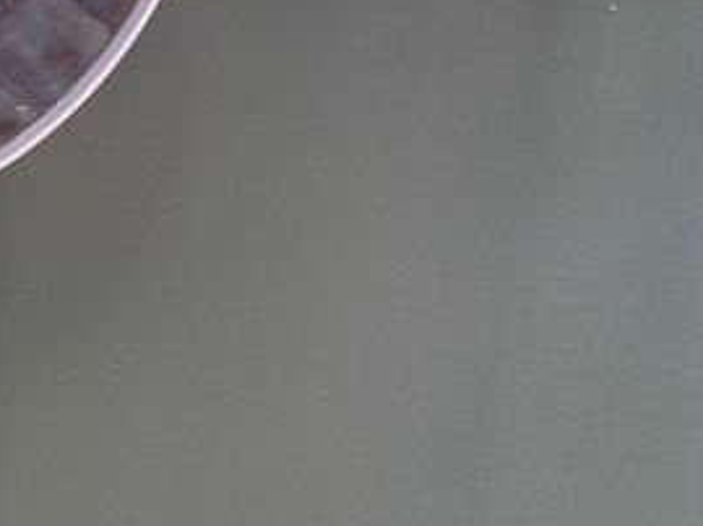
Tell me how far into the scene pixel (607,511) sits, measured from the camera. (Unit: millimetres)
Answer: The estimated depth of pixel (607,511) from the camera is 360mm.
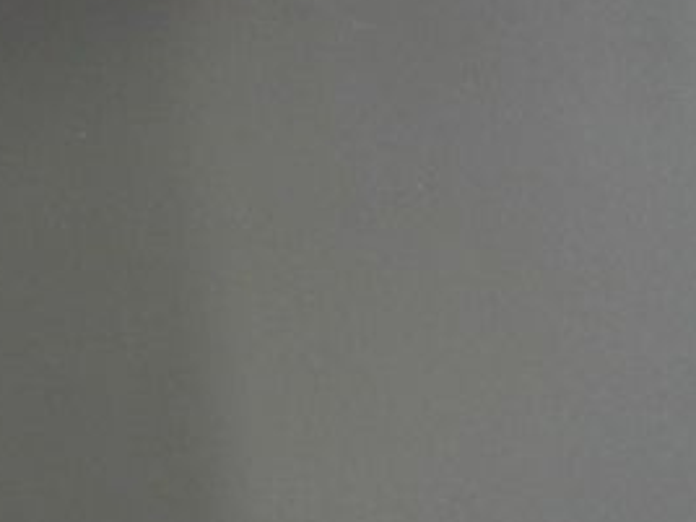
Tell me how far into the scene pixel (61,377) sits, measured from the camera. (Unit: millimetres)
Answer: The estimated depth of pixel (61,377) from the camera is 368mm.
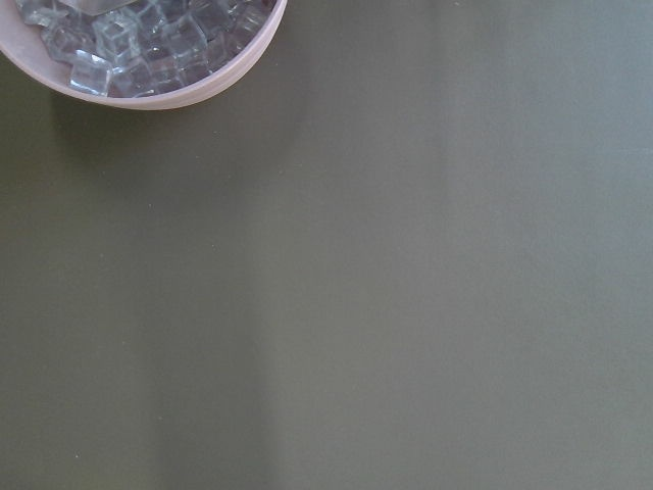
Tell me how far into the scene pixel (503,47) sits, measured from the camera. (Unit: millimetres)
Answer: The estimated depth of pixel (503,47) from the camera is 363mm.
